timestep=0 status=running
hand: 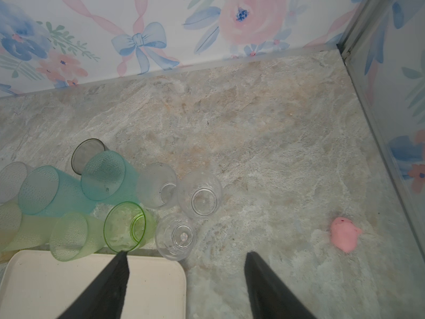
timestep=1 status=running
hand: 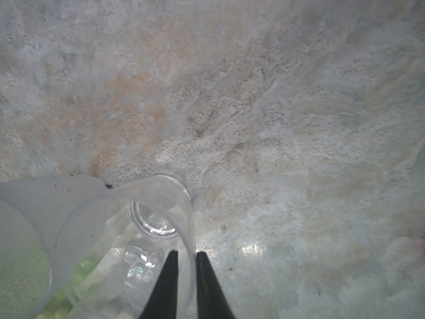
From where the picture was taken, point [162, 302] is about 6.0 cm away.
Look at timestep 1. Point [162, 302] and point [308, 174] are 14.2 cm apart.
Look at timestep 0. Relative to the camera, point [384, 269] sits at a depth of 30.7 cm.
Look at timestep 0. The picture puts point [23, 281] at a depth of 31.3 cm.
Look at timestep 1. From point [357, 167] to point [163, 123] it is 16.1 cm.
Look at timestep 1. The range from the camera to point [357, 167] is 16.0 cm.
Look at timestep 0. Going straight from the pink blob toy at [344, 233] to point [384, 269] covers 7.4 cm.
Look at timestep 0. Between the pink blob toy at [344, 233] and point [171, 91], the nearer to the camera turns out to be the pink blob toy at [344, 233].
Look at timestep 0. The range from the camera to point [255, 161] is 38.0 cm.
